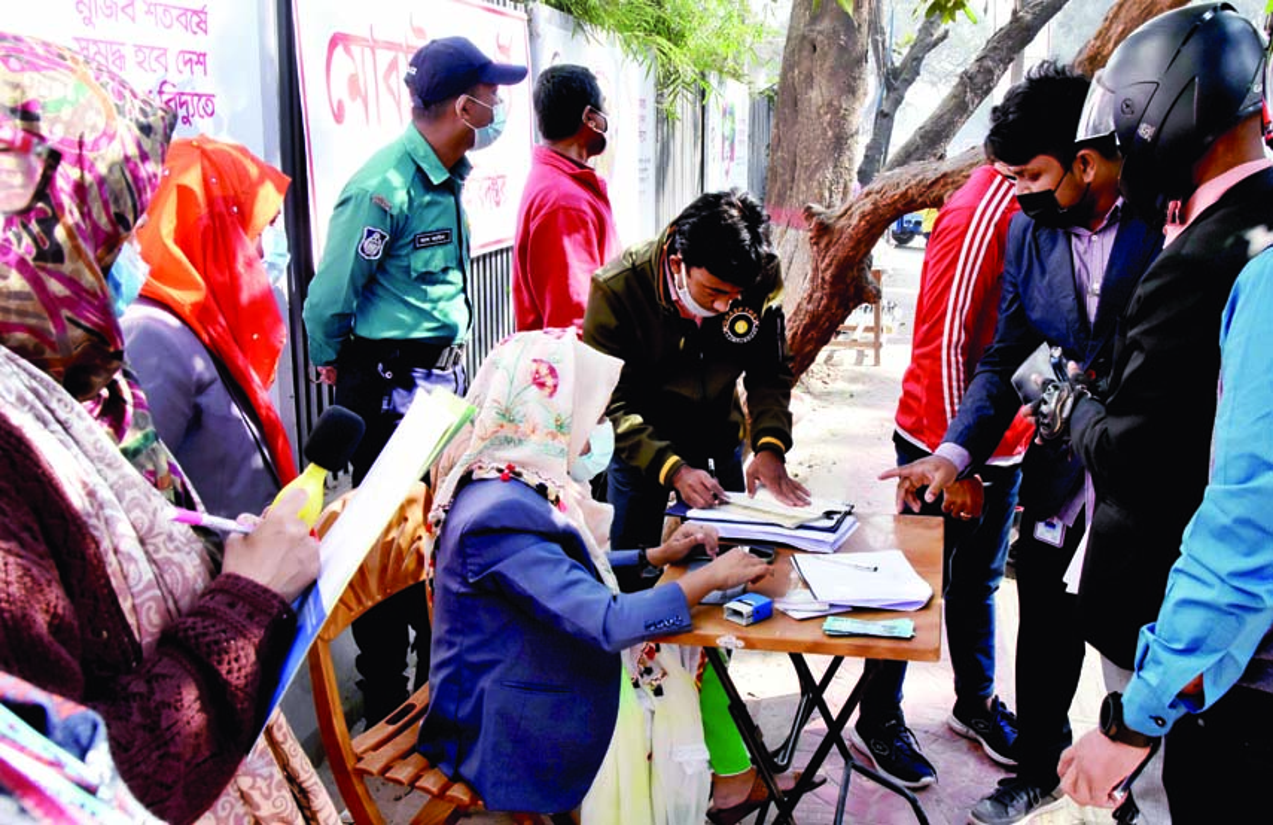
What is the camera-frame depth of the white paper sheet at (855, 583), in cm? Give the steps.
Opposite edges: (804, 581), (925, 581)
Real size across the view ≈ 27.5 cm
Size in the image = 925 − 804 = 121 px
Focal length ≈ 1090 px
Depth = focal length × real size / size in the image = 1090 × 27.5 / 121 = 247.7 cm
